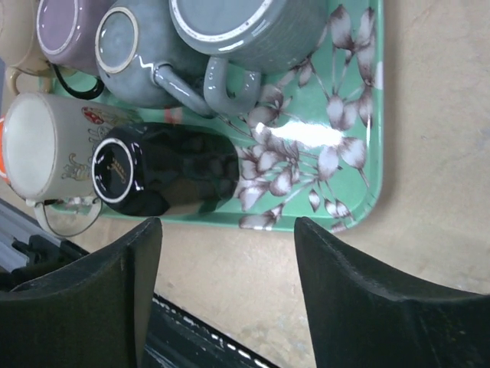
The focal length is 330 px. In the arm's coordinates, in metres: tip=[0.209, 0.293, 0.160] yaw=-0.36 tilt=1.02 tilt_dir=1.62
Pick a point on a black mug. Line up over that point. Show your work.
Black mug: at (164, 165)
Spot straight below the gripper: (328, 207)
Offset right in the image ≈ -0.090 m
Offset up in the image ≈ 0.034 m
Image right, in the arm's axes = (cos(yaw), sin(yaw)) = (cos(-0.36), sin(-0.36)) = (0.936, -0.352)
Image up, in the arm's axes = (-sin(yaw), cos(yaw)) = (0.352, 0.936)
Move = offset right * image right + offset up * image up = -0.090 * (0.936, -0.352) + 0.034 * (0.352, 0.936) = (-0.072, 0.064) m
Target = tip + move = (0.209, 0.293) + (-0.072, 0.064) = (0.137, 0.357) m
Length of the move = sqrt((-0.072)^2 + 0.064^2) = 0.096 m
Lined up before the move (within 0.02 m)? 0.096 >= 0.02, so no
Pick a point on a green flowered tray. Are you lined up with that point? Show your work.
Green flowered tray: at (307, 138)
Spot straight below the gripper: (328, 207)
Offset right in the image ≈ -0.016 m
Offset up in the image ≈ 0.058 m
Image right, in the arm's axes = (cos(yaw), sin(yaw)) = (cos(-0.36), sin(-0.36)) = (0.936, -0.352)
Image up, in the arm's axes = (-sin(yaw), cos(yaw)) = (0.352, 0.936)
Move = offset right * image right + offset up * image up = -0.016 * (0.936, -0.352) + 0.058 * (0.352, 0.936) = (0.005, 0.060) m
Target = tip + move = (0.209, 0.293) + (0.005, 0.060) = (0.214, 0.353) m
Length of the move = sqrt(0.005^2 + 0.060^2) = 0.060 m
Lined up (within 0.02 m)? 0.060 >= 0.02, so no
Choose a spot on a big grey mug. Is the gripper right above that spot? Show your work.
Big grey mug: at (259, 34)
Spot straight below the gripper: (328, 207)
Offset right in the image ≈ -0.016 m
Offset up in the image ≈ 0.114 m
Image right, in the arm's axes = (cos(yaw), sin(yaw)) = (cos(-0.36), sin(-0.36)) = (0.936, -0.352)
Image up, in the arm's axes = (-sin(yaw), cos(yaw)) = (0.352, 0.936)
Move = offset right * image right + offset up * image up = -0.016 * (0.936, -0.352) + 0.114 * (0.352, 0.936) = (0.025, 0.112) m
Target = tip + move = (0.209, 0.293) + (0.025, 0.112) = (0.234, 0.405) m
Length of the move = sqrt(0.025^2 + 0.112^2) = 0.115 m
Lined up (within 0.02 m)? 0.115 >= 0.02, so no
